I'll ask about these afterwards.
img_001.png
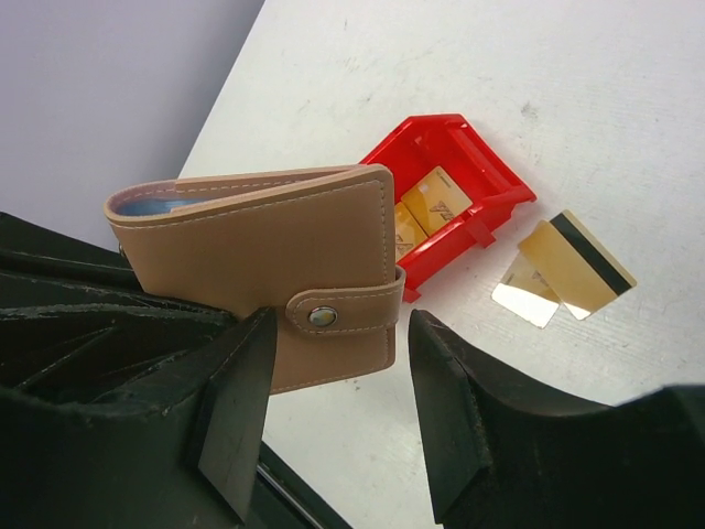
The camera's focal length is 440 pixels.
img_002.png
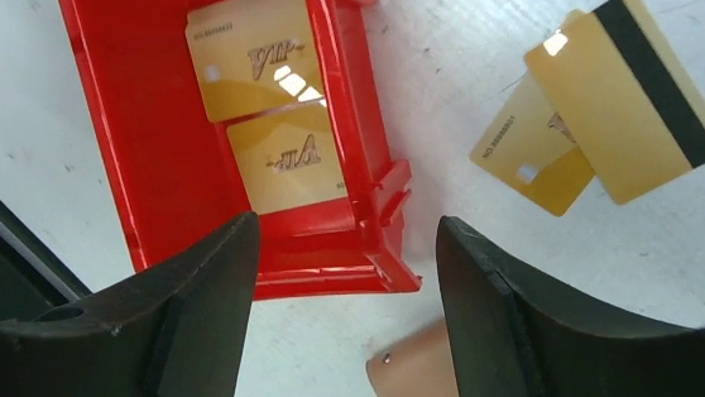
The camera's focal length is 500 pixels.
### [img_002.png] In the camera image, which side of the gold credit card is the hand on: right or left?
left

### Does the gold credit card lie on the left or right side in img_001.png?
right

